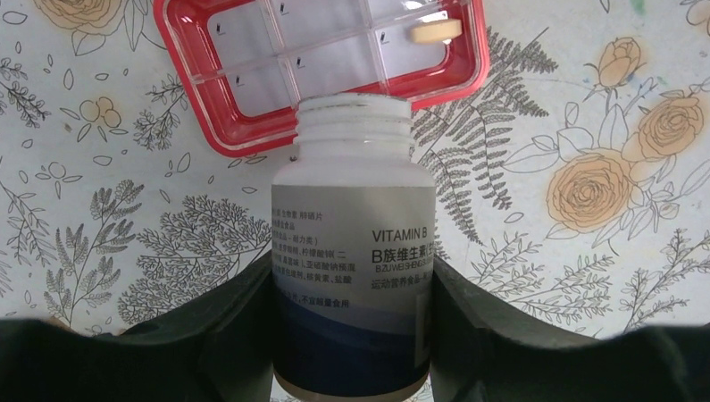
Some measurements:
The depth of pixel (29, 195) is 19 cm.
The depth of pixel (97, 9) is 16 cm.
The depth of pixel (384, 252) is 10 cm.
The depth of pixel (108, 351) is 4 cm.
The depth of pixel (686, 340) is 3 cm.
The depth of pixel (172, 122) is 17 cm.
